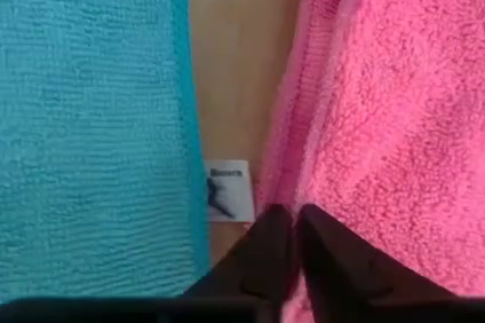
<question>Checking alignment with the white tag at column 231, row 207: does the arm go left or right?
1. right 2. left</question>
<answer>2</answer>
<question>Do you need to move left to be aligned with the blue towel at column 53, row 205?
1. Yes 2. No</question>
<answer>1</answer>
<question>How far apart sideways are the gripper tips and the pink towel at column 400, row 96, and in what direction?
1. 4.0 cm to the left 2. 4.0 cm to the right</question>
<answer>2</answer>
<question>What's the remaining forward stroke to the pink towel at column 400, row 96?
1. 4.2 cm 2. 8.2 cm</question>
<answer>1</answer>
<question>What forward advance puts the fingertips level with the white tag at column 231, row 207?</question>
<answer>1.2 cm</answer>
